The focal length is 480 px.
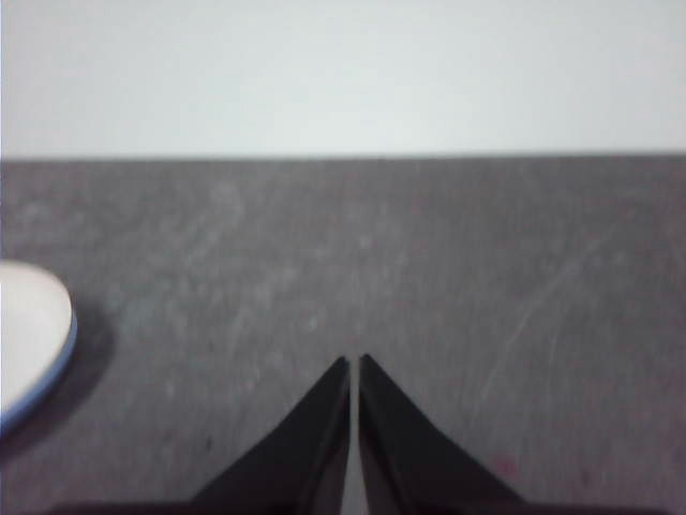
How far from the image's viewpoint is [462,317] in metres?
0.360

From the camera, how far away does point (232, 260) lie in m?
0.448

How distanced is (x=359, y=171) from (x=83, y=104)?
1.340 feet

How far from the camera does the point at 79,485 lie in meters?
0.248

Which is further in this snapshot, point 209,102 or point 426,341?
point 209,102

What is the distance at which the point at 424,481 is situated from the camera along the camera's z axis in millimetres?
71

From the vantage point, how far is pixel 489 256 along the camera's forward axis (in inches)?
17.11

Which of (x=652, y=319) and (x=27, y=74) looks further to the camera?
(x=27, y=74)

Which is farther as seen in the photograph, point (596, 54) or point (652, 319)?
point (596, 54)

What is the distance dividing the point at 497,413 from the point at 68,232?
46.3 cm

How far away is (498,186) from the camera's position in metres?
0.577

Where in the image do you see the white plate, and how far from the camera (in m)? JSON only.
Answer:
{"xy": [31, 334], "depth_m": 0.337}

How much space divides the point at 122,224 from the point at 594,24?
23.79 inches

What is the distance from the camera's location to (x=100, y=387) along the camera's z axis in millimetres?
309

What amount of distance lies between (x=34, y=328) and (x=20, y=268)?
5.6cm

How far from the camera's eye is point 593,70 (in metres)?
0.620

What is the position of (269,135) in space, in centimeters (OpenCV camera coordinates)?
(-11.7, -17.2, 69.2)

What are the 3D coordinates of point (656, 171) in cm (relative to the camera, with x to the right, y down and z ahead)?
(37.7, -10.5, 60.0)
